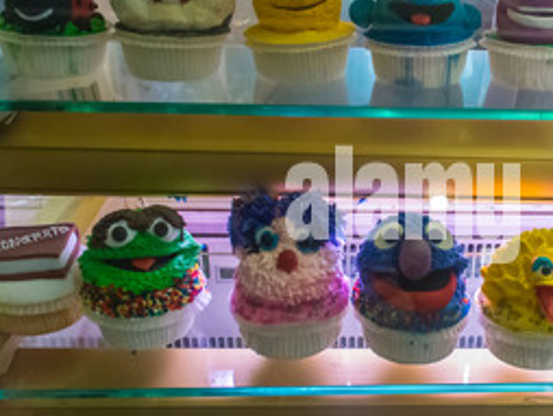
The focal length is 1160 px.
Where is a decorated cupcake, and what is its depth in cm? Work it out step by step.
Location: (288, 273)
Opposite edges: (281, 197), (295, 358)
Size in pixels = sqrt((295 - 281)^2 + (358 - 197)^2) = 162 px
Real size ≈ 10.4 cm
Depth = focal length * real size / size in pixels = 1160 * 10.4 / 162 = 74.5 cm
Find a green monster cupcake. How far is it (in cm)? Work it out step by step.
Location: (142, 277)
Opposite edges: (140, 210), (146, 347)
Size in pixels = sqrt((146 - 140)^2 + (347 - 210)^2) = 137 px
Real size ≈ 8.9 cm
Depth = focal length * real size / size in pixels = 1160 * 8.9 / 137 = 75.4 cm
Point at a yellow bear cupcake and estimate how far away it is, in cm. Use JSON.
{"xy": [299, 16], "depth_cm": 70.1}
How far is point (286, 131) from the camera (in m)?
0.726
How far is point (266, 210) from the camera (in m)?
0.739
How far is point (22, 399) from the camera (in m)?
0.745
